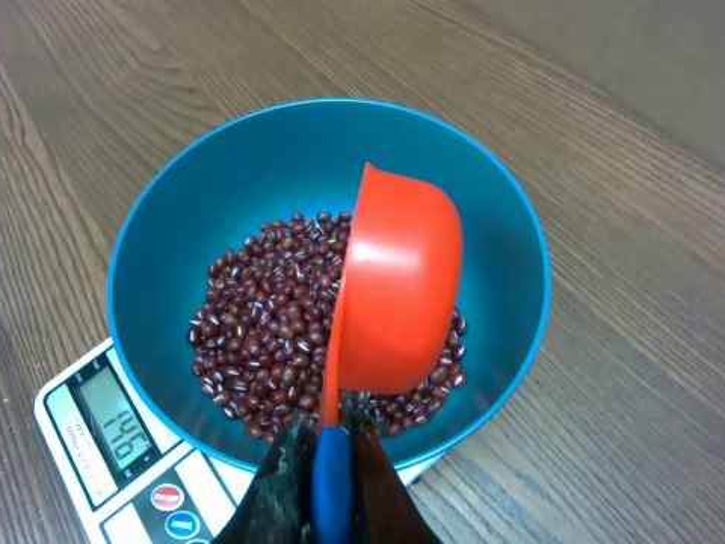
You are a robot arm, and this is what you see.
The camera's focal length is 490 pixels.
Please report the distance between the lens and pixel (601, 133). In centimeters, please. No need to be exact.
Roughly 37 cm.
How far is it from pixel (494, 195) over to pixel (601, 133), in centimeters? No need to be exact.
Roughly 21 cm.
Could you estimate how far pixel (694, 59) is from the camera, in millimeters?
Roughly 329 mm.
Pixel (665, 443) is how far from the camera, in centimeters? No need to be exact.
Roughly 26 cm.
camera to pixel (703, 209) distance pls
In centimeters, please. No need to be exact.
Roughly 33 cm.
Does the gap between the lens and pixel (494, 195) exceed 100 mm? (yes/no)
Yes.
